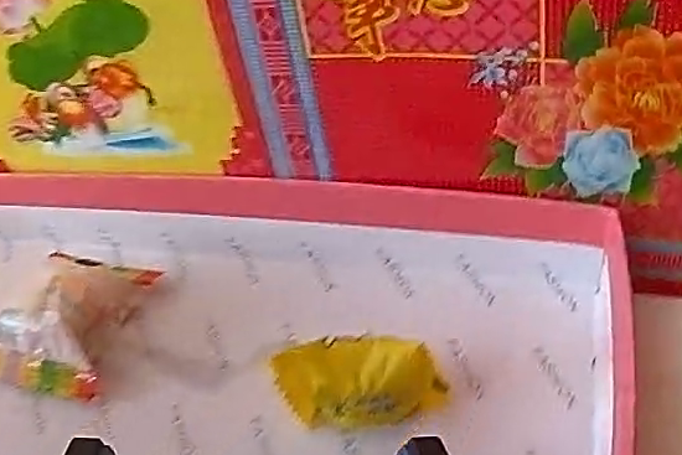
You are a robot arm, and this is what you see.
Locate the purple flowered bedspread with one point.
Not in frame.
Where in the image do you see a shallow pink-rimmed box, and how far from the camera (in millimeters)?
[620, 372], 174 millimetres
